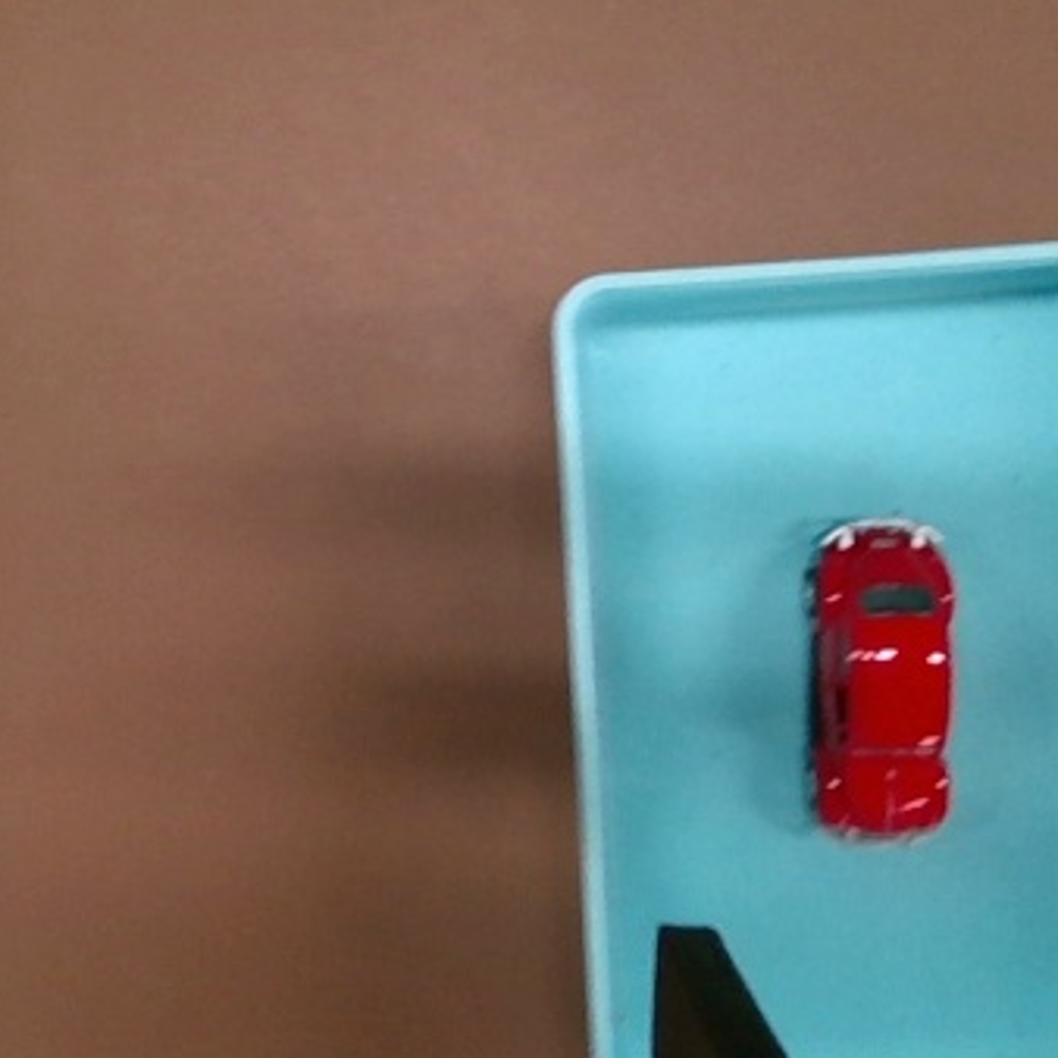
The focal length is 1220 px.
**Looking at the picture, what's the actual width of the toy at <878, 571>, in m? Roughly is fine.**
0.04 m

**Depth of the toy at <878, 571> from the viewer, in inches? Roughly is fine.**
16 in

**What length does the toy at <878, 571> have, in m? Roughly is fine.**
0.11 m

